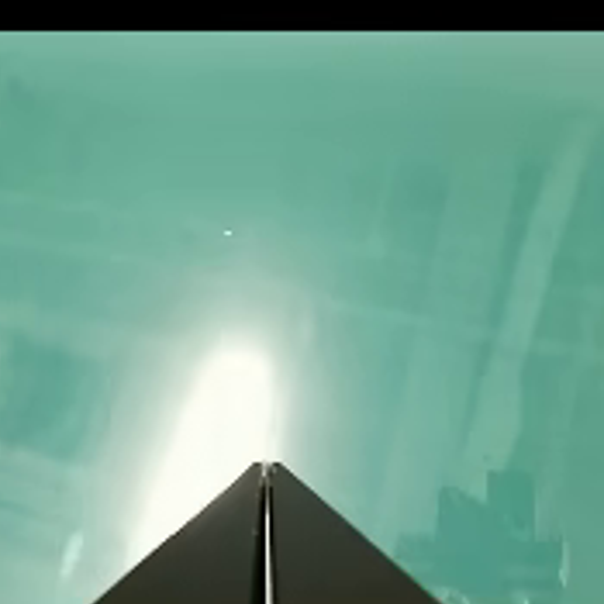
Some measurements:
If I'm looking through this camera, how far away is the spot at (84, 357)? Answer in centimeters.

about 40.5 centimeters

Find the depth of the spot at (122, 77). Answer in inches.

about 17.2 inches

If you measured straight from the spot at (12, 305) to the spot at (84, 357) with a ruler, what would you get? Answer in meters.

about 0.054 meters

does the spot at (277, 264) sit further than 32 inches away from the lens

nope

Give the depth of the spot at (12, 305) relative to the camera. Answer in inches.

about 16.5 inches

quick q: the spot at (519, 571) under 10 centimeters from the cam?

nope

